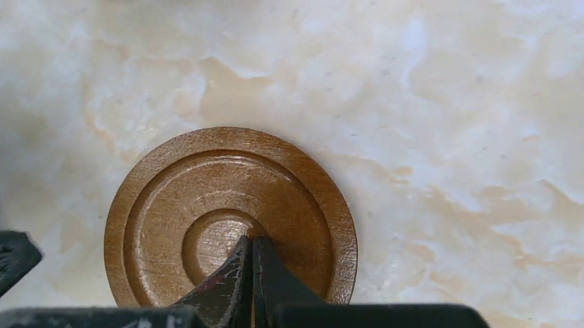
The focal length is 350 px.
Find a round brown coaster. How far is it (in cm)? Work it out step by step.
Position in the image: (225, 184)
Endpoints: (108, 218), (350, 213)
Apparent size = sqrt((350 - 108)^2 + (218 - 213)^2) = 242 px
True size: about 10.6 cm
Distance from the camera = focal length * true size / apparent size = 350 * 10.6 / 242 = 15.3 cm
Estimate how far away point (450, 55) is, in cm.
14.0
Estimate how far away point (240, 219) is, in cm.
15.1
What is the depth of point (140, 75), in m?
0.153
